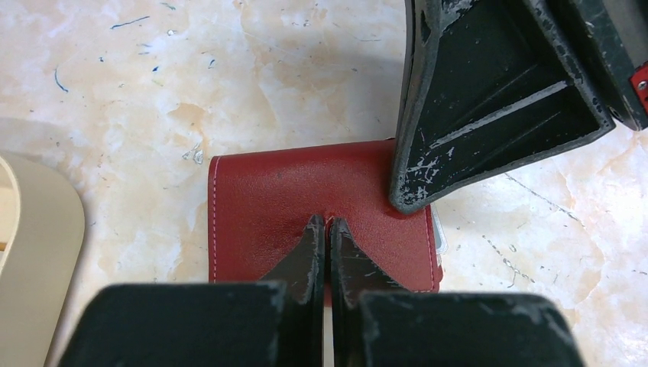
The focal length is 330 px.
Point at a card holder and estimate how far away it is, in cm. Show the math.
Pixel: (306, 207)
Edges: (208, 216), (431, 216)
Apparent span = 431 - 208 = 223 px
True span ≈ 10.6 cm
Depth = focal length * true span / apparent span = 330 * 10.6 / 223 = 15.7 cm
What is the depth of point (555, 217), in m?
0.168
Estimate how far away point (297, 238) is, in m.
0.158
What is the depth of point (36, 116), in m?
0.192
